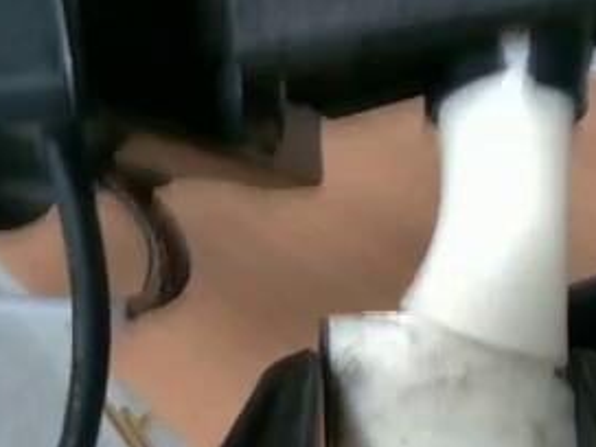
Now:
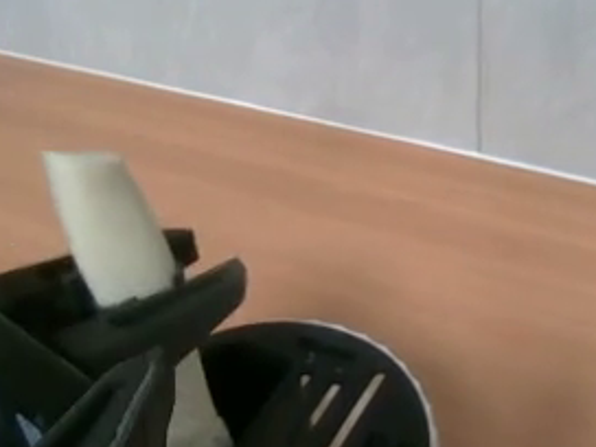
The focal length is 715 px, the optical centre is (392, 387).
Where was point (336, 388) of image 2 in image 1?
out of view
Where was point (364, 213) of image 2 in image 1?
out of view
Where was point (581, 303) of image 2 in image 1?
out of view
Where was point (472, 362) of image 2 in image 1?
out of view
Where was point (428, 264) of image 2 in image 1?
out of view
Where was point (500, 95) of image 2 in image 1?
out of view
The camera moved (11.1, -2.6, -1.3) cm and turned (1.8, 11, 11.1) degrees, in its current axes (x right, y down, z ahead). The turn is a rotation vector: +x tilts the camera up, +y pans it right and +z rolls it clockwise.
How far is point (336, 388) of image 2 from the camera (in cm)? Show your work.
Same point in image 1: out of view, so can't triangulate
Depth ≈ 31.2 cm
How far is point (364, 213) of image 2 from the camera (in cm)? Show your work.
Same point in image 1: out of view, so can't triangulate
Depth ≈ 72.6 cm
